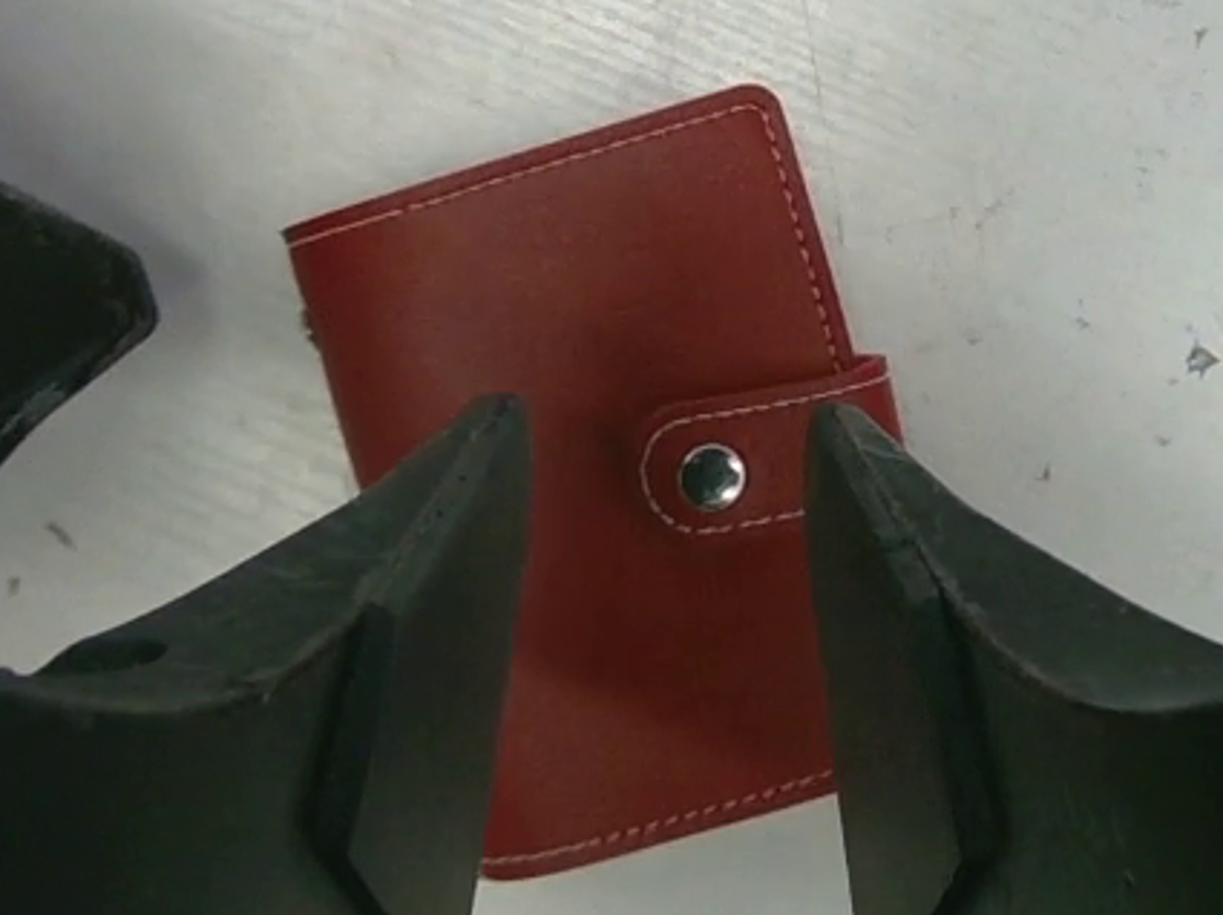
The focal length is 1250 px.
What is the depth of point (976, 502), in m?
0.20
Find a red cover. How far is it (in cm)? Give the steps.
Position in the image: (599, 277)
Opposite edges: (537, 151), (743, 816)
Apparent span = sqrt((743 - 537)^2 + (816 - 151)^2) = 696 px
True span: about 10.5 cm
Depth = focal length * true span / apparent span = 1250 * 10.5 / 696 = 18.9 cm
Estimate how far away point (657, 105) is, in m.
0.20
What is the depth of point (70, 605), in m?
0.20
